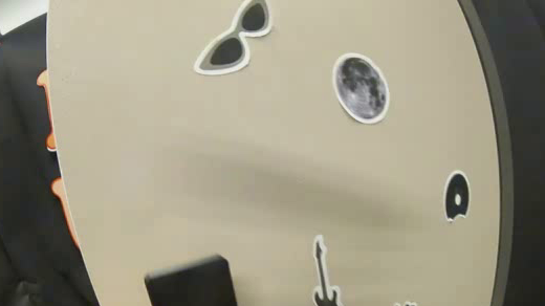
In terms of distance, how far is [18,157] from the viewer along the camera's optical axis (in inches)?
31.93

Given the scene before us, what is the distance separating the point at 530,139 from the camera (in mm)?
693

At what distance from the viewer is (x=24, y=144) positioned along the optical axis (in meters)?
0.823

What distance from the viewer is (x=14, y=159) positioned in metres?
0.808

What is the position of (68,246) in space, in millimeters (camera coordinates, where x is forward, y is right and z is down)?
(793, -563, 271)

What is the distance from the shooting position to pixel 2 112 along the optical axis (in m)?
0.823

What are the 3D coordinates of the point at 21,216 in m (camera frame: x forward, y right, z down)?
(0.790, -0.727, 0.170)

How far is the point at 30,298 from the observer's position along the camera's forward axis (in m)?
0.741

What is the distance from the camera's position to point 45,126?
82.1cm

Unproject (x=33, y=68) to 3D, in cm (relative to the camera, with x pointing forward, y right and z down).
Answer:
(84.8, -71.3, -34.8)

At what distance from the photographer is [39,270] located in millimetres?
768

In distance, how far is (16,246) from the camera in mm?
764
